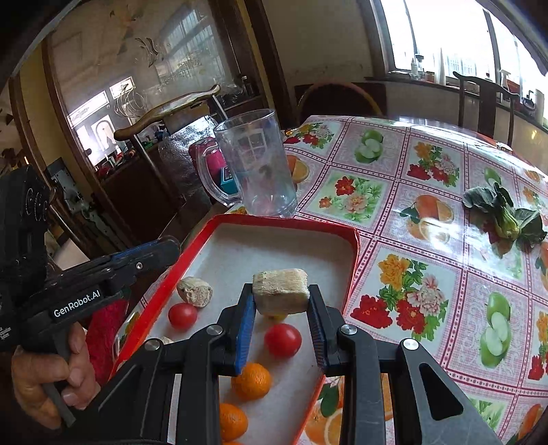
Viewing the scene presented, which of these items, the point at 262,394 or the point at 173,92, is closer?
the point at 262,394

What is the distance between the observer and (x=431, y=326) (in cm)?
14.8

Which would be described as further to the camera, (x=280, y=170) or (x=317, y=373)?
(x=280, y=170)

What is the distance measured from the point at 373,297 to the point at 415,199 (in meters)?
0.171

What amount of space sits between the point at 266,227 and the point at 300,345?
6.14 inches

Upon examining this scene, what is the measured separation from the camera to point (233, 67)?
1.171 m

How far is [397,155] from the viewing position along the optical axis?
305 millimetres

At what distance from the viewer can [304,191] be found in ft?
1.122

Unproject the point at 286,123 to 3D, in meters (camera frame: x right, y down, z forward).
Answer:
(0.058, -0.976, 1.649)

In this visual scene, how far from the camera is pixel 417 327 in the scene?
154mm

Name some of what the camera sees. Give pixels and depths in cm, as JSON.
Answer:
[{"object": "flowered tablecloth", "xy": [411, 205], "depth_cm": 25.5}, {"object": "pale beige chunk", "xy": [281, 291], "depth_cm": 10.5}]

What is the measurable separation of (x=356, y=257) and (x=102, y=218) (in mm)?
1236

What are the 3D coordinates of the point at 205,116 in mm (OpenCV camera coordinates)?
(-278, -447, 667)

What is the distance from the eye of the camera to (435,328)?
14.5cm

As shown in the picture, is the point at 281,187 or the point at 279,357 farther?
the point at 281,187

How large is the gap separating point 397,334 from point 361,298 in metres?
0.053

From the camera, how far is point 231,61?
1.134 meters

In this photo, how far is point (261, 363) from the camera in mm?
168
